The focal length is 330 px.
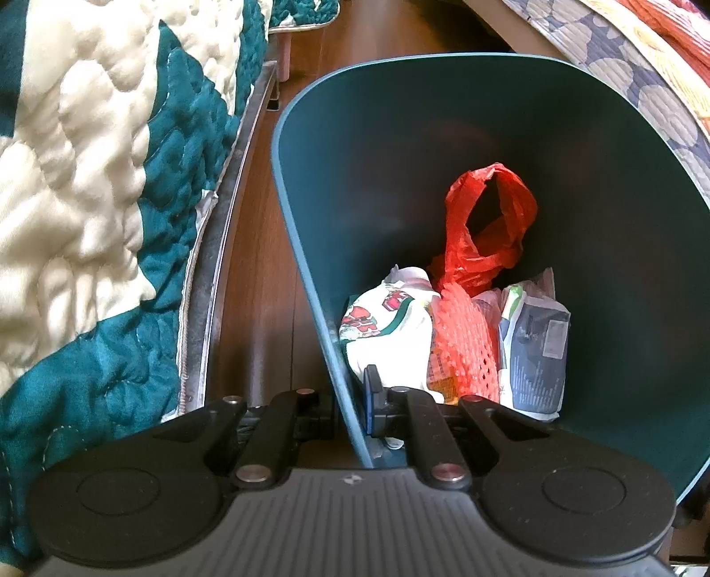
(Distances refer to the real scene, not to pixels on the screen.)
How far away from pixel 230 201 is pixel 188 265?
159 millimetres

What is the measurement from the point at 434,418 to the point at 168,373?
0.111 metres

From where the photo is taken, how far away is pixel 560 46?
350 mm

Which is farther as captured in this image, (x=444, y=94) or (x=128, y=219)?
(x=444, y=94)

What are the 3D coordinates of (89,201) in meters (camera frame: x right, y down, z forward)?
(-0.074, -0.027, 0.070)

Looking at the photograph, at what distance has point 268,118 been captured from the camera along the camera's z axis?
51.2 cm

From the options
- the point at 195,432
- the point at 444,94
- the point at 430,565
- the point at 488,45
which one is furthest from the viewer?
the point at 488,45

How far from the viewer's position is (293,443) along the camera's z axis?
0.242 feet

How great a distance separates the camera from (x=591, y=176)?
0.575 feet

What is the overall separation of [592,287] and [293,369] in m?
0.307

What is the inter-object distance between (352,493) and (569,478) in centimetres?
4.4

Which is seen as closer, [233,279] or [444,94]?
[444,94]

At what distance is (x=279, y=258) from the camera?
1.358 ft

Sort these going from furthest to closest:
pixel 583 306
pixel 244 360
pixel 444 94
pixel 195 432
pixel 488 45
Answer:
pixel 488 45, pixel 244 360, pixel 583 306, pixel 444 94, pixel 195 432

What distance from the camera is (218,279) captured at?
272mm

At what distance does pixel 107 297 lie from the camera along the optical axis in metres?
0.092

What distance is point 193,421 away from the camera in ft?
0.252

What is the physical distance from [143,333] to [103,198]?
0.060m

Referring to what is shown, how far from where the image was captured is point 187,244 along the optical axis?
0.541ft

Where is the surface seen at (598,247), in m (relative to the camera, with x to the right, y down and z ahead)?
(0.183, -0.036, 0.194)

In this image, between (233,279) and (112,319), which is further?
(233,279)

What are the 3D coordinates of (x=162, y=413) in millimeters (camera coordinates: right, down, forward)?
(-77, 48, 113)

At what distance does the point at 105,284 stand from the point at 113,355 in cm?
2.4
